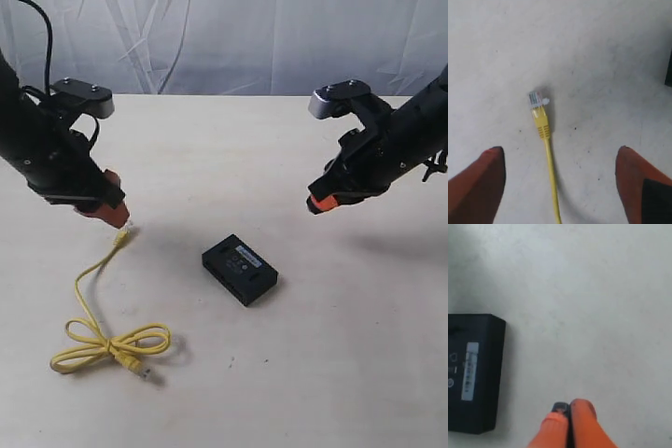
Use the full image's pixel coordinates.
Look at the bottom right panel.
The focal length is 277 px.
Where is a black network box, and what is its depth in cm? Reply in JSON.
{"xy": [459, 372], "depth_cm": 19.5}
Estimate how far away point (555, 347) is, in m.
0.204
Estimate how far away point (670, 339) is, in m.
0.185
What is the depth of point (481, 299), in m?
0.227
